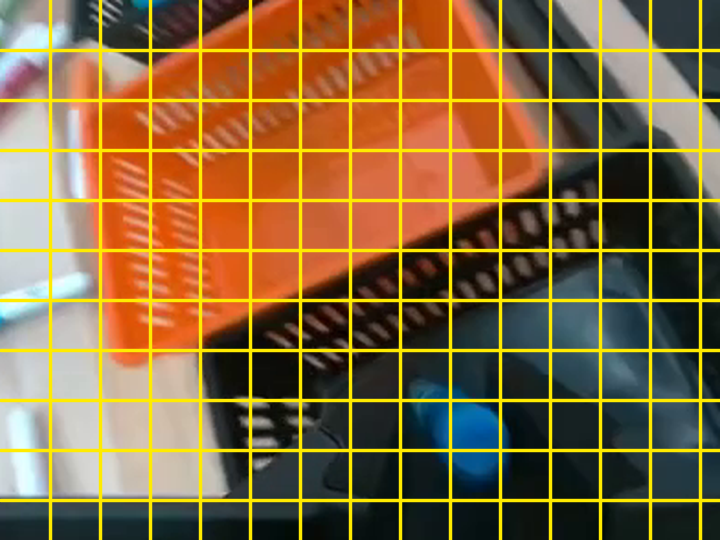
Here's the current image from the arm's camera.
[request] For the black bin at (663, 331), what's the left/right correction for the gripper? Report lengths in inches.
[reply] 3.1in to the right.
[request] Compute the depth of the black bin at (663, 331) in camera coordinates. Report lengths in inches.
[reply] Approximately 7.7in.
